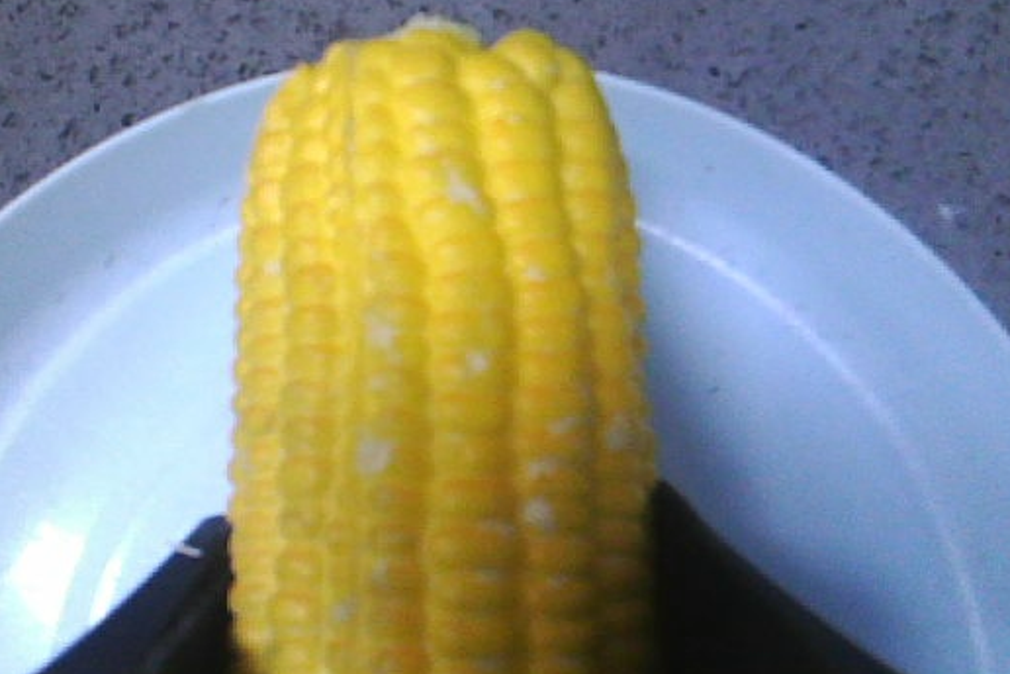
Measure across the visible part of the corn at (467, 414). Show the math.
Physical size: about 4.4 cm
Opposite edges: (237, 420), (644, 410)
Size in the image = sqrt((644 - 237)^2 + (420 - 410)^2) = 407 px
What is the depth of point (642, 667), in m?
0.096
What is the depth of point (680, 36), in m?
0.174
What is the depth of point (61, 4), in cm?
18.3
